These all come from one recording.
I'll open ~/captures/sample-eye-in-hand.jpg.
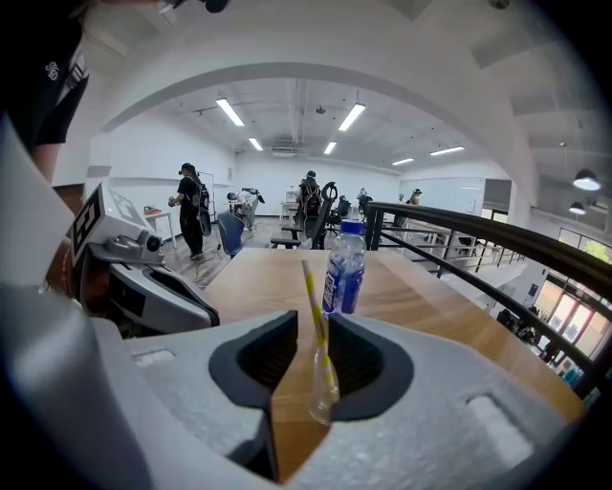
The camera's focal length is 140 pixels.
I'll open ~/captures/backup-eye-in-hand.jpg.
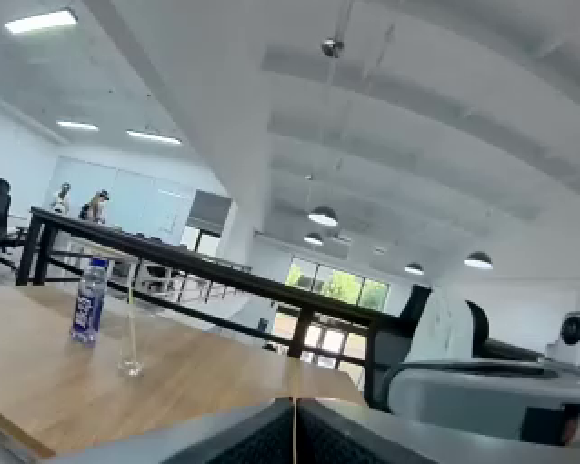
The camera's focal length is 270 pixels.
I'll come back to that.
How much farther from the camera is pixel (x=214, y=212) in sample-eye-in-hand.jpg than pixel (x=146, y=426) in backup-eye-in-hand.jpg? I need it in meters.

4.20

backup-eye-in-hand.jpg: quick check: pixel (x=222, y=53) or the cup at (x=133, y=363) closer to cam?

cup at (x=133, y=363)

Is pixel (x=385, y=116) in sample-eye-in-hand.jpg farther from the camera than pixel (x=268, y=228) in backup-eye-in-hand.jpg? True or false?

False.

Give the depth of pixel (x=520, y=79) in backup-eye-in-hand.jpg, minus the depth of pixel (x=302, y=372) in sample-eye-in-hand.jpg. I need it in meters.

2.15

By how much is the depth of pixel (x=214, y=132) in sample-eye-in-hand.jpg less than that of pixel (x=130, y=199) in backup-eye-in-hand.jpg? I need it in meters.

1.47

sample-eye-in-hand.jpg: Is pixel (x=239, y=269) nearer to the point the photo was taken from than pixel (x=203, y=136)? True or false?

True.

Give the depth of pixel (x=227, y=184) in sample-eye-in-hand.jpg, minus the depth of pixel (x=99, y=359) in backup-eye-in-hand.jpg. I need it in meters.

4.57

